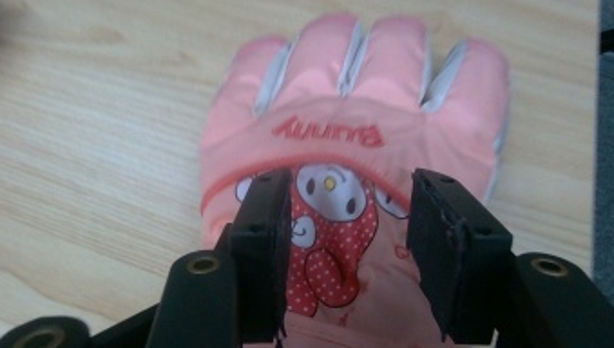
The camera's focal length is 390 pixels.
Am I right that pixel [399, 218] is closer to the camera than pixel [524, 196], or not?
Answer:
yes
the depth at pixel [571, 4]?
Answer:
about 8.6 inches
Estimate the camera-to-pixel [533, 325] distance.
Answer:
about 2.4 inches
